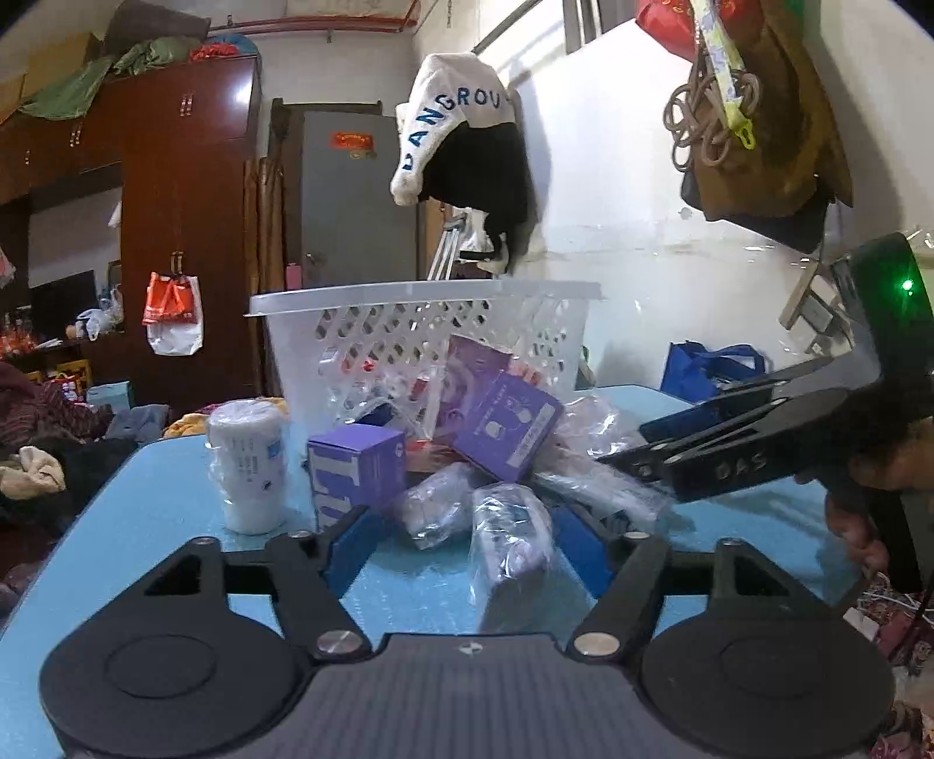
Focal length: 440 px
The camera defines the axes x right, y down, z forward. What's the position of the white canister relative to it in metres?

(-0.113, 0.008, 0.200)

